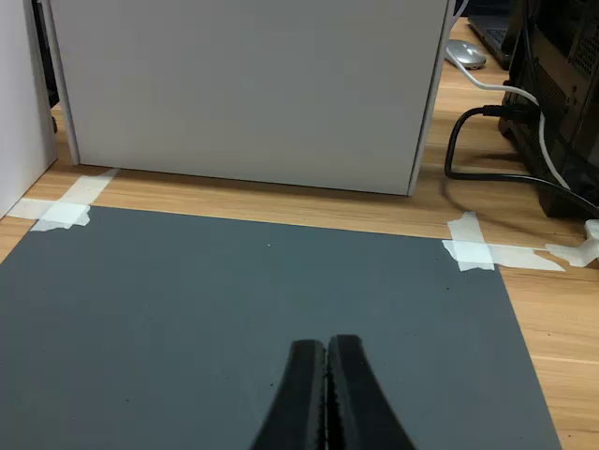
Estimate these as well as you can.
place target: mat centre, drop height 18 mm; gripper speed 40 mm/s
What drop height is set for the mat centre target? The drop height is set to 18 mm.
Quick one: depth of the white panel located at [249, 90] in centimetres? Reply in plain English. The white panel located at [249, 90] has a depth from the camera of 52.9 cm.
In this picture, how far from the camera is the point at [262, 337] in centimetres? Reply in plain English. The z-distance from the camera to the point at [262, 337] is 40.3 cm.
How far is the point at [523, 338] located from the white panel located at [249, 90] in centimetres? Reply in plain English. The straight-line distance between the point at [523, 338] and the white panel located at [249, 90] is 31.6 cm.
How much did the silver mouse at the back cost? Can't tell from the photo.
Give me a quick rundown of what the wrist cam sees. A dark grey mat is fixed to a wood-grain tabletop with strips of whitish tape at its far corners, and the dark gripper fingers show at the bottom edge. Pale upright panels stand behind it and to the left. On the right there's a black piece of equipment with black and white cables, with a silver mouse and part of a laptop further back.
